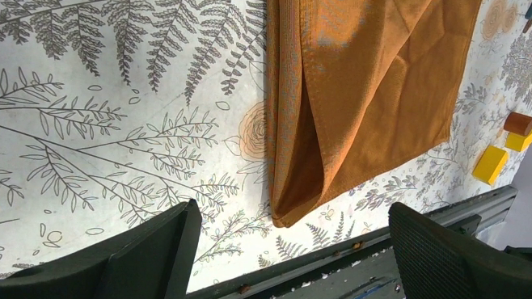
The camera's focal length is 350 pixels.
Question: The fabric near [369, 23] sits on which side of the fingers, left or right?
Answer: right

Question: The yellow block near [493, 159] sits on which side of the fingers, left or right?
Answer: right

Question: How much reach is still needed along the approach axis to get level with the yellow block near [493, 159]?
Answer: 0.238m

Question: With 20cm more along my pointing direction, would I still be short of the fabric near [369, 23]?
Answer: no

